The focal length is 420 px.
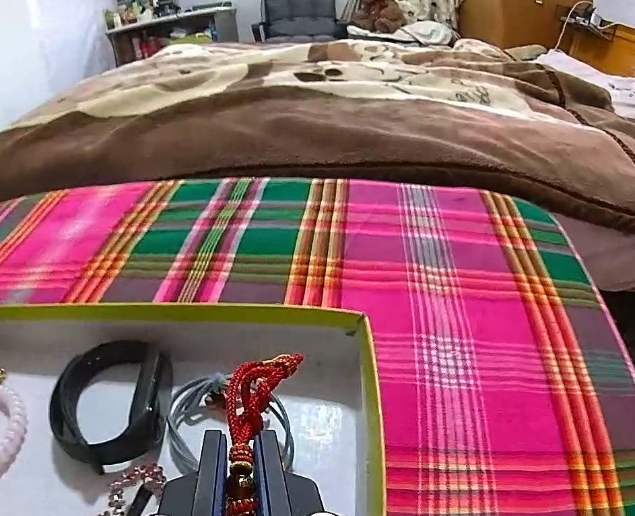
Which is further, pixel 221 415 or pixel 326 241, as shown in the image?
pixel 326 241

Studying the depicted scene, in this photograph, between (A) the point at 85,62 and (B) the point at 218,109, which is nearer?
(B) the point at 218,109

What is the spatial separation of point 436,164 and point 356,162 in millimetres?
122

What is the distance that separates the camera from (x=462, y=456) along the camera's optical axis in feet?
0.490

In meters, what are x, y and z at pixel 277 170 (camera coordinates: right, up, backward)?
(-0.058, 0.135, -0.626)

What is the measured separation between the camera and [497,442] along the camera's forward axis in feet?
0.507

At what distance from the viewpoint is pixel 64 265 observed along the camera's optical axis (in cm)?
26.2

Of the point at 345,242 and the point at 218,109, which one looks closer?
the point at 345,242

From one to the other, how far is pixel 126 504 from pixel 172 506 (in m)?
0.072

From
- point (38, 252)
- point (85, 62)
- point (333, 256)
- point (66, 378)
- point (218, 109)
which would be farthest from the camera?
point (85, 62)

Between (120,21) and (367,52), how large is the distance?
6.269ft

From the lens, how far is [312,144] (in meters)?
0.641

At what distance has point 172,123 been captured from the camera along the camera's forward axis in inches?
27.27

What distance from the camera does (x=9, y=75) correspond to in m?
1.397

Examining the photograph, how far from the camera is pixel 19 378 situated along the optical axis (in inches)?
6.73

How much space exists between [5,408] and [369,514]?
0.179 meters

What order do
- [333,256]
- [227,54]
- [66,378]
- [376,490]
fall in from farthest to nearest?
1. [227,54]
2. [333,256]
3. [66,378]
4. [376,490]

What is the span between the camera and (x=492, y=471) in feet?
0.469

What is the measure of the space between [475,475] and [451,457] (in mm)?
13

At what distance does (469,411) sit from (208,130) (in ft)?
2.071

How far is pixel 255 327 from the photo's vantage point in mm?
174

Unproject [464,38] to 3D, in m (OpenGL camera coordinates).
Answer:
(0.996, 1.435, -2.285)

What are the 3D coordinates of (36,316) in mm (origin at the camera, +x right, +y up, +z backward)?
(-143, -25, -176)
